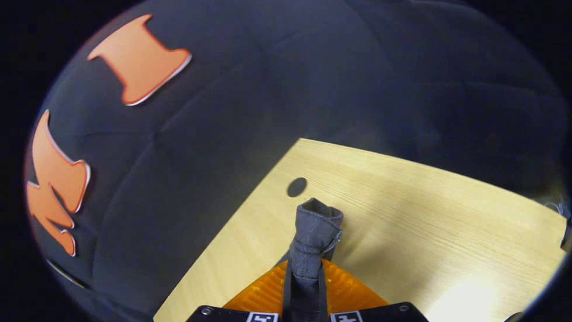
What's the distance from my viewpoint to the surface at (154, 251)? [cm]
Somewhere near 35.7 cm.

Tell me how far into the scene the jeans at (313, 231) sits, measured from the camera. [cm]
13.1 cm from the camera.

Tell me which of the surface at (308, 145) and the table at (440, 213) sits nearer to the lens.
It looks like the table at (440, 213) is nearer.

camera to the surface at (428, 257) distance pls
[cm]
14.8 cm from the camera.

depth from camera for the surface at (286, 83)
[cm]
Estimated at 46.7 cm.

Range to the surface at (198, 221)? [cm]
Close to 43.1 cm.

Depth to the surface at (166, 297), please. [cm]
Somewhere near 38.1 cm.

